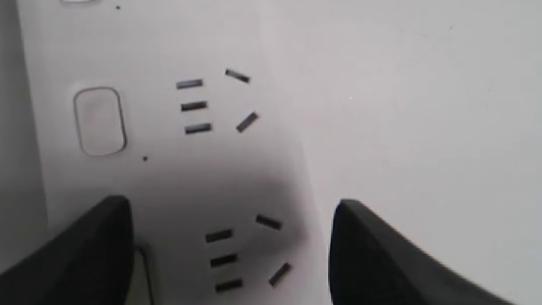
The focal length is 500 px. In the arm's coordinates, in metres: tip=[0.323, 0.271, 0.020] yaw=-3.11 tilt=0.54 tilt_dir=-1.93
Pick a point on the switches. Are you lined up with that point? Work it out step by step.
Switches: pixel (99, 120)
Spot straight below the gripper: (223, 256)
Offset right in the picture ~ -0.032 m
Offset up in the picture ~ 0.033 m
Picture right, in the arm's axes = (cos(yaw), sin(yaw)) = (cos(-3.11), sin(-3.11)) = (-1.000, -0.032)
Picture up, in the arm's axes = (-sin(yaw), cos(yaw)) = (0.032, -1.000)
Move = offset right * picture right + offset up * picture up = -0.032 * (-1.000, -0.032) + 0.033 * (0.032, -1.000) = (0.033, -0.032) m
Target = tip + move = (0.323, 0.271) + (0.033, -0.032) = (0.356, 0.239) m
Distance to move = sqrt(0.033**2 + (-0.032)**2) = 0.046 m
Lined up (within 0.02 m)? 0.046 >= 0.02, so no
